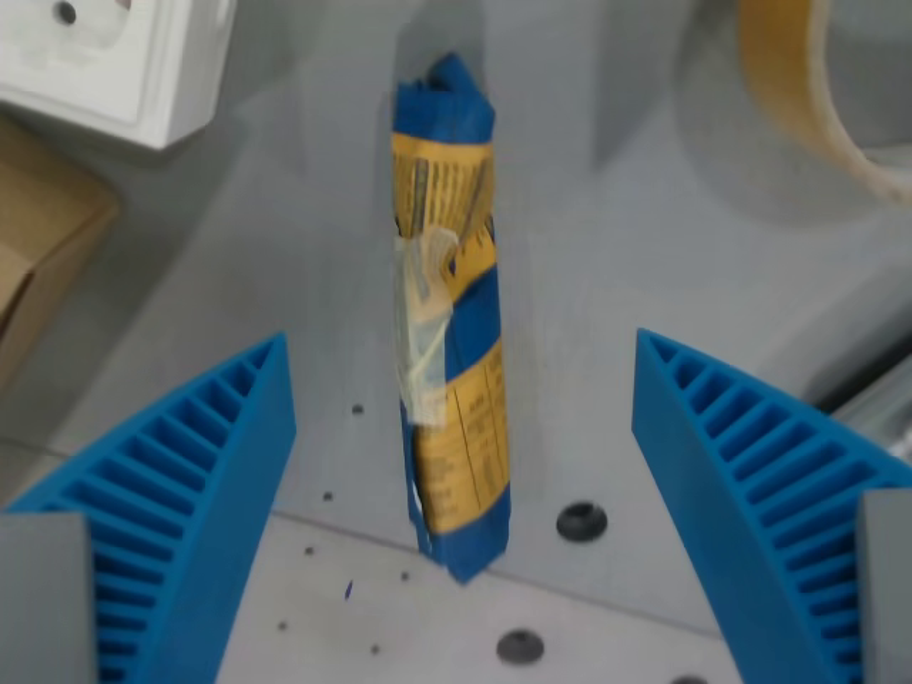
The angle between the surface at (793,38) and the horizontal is 88 deg.
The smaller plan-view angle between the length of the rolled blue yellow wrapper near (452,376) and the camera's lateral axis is 87 deg.
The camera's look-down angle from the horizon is 66 deg.
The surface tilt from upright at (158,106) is 59 deg.
